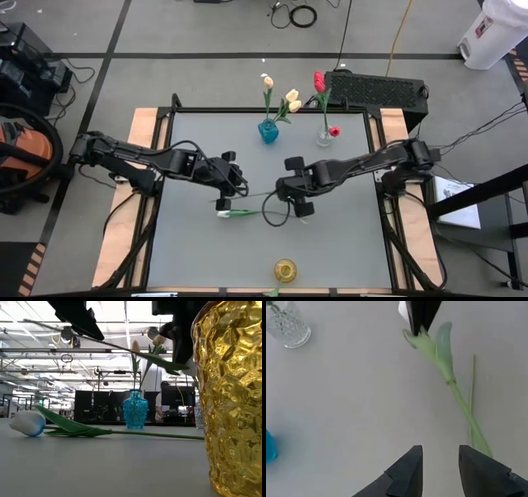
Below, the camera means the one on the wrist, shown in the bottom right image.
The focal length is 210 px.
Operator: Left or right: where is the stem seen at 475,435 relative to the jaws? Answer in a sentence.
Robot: To line up with the stem seen at 475,435, the gripper must shift right.
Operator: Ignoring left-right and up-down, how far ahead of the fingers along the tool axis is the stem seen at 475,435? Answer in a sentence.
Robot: Depth-wise, along the approach, the stem seen at 475,435 lies in front of the fingers by 17.5 centimeters.
